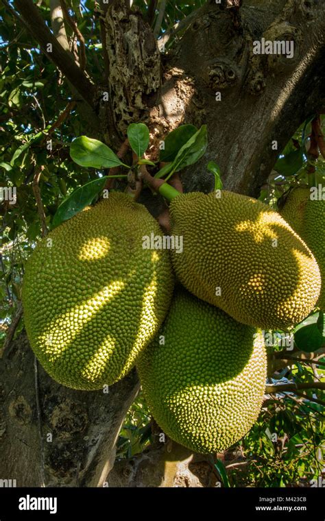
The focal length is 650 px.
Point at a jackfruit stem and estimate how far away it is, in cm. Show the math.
Location: (159, 184)
Opposite edges: (139, 169), (175, 197)
Size in the image = √((175 - 139)² + (197 - 169)²) = 46 px
True size ≈ 9.3 cm
Depth = focal length · true size / size in the image = 650 · 9.3 / 46 = 131.4 cm
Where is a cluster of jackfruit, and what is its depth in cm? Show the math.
Location: (197, 331)
Opposite edges: (22, 302), (310, 308)
Size in the image = √((310 - 22)² + (308 - 302)²) = 288 px
True size ≈ 53.9 cm
Depth = focal length · true size / size in the image = 650 · 53.9 / 288 = 121.6 cm
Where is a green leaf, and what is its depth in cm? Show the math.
Location: (93, 153)
Opposite edges: (70, 146), (128, 166)
Size in the image = √((128 - 70)² + (166 - 146)²) = 61 px
True size ≈ 12.4 cm
Depth = focal length · true size / size in the image = 650 · 12.4 / 61 = 132.1 cm
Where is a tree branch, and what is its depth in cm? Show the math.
Location: (39, 199)
Opposite edges: (35, 167), (44, 236)
Size in the image = √((44 - 35)² + (236 - 167)²) = 70 px
True size ≈ 17.9 cm
Depth = focal length · true size / size in the image = 650 · 17.9 / 70 = 166.2 cm
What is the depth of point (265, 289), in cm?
114.9
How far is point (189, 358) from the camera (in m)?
1.210
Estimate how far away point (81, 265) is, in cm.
116.9
